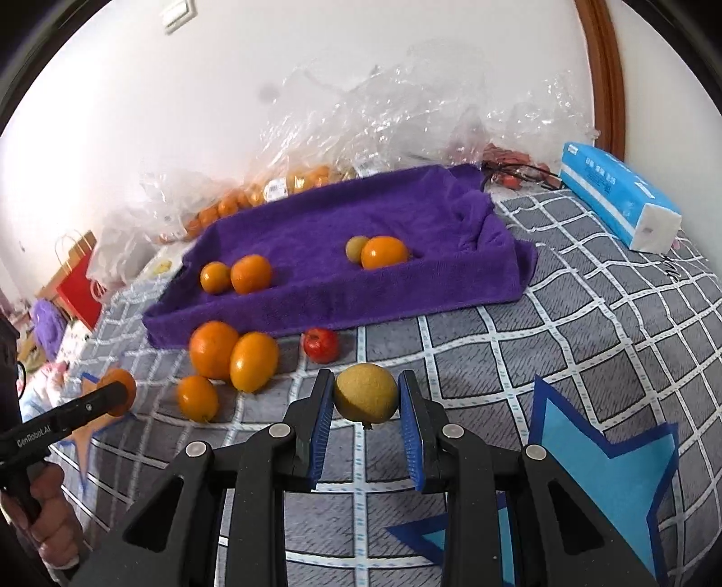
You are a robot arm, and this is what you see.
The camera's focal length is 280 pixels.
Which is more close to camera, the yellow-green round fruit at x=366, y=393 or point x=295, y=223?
the yellow-green round fruit at x=366, y=393

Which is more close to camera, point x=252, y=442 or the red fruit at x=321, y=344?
point x=252, y=442

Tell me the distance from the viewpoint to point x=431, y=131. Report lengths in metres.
0.304 metres

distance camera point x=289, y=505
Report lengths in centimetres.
10.9 centimetres

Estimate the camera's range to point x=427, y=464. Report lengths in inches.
2.7 inches

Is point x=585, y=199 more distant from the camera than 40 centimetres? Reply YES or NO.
NO

